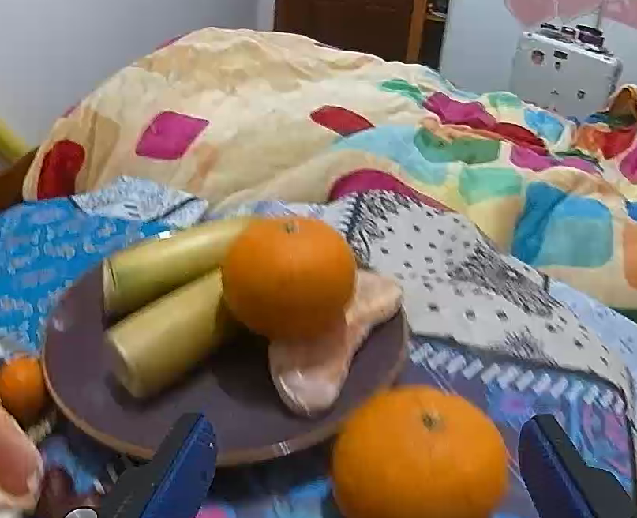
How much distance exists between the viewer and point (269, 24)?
2586 millimetres

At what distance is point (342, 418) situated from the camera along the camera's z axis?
0.189 metres

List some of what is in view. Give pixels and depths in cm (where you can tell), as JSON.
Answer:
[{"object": "plate", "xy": [222, 417]}, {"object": "orange", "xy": [289, 276], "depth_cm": 20.6}]

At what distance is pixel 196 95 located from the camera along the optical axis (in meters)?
0.676

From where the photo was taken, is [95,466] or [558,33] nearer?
[95,466]

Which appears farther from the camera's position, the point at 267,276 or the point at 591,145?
the point at 591,145

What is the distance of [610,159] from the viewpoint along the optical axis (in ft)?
2.631

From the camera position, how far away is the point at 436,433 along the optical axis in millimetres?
155

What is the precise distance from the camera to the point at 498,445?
15.4 centimetres

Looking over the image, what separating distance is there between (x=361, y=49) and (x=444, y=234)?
2.350 m

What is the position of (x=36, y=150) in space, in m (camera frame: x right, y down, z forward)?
(-0.478, -0.190, 0.716)

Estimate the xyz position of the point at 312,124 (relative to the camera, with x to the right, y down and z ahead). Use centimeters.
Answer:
(-1.0, -17.2, 61.0)

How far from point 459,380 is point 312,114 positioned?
46.7 cm

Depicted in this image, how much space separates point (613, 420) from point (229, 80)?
689 millimetres

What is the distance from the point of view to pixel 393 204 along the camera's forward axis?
0.443 meters

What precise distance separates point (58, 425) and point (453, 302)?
23.0 centimetres

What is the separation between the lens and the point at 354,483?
0.153 m

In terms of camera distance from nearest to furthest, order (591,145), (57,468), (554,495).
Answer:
(554,495) → (57,468) → (591,145)
